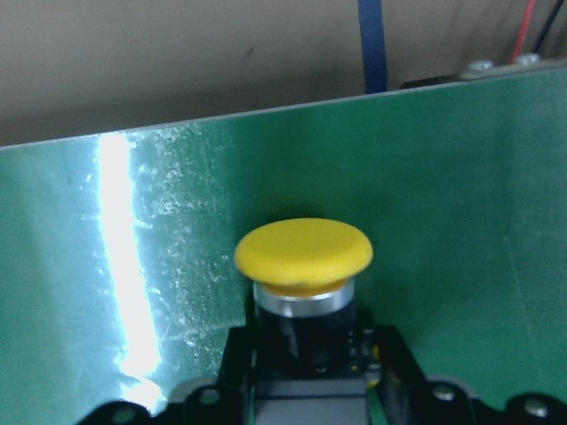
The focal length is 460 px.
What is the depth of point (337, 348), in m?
0.135
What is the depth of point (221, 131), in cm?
14.8
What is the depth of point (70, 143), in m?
0.152
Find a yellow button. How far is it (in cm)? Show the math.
Pixel: (301, 256)
Endpoints: (235, 256), (371, 256)
Size in the image = 371 - 235 = 136 px
Physical size ≈ 4.1 cm
Depth = focal length * physical size / size in the image = 460 * 4.1 / 136 = 13.9 cm
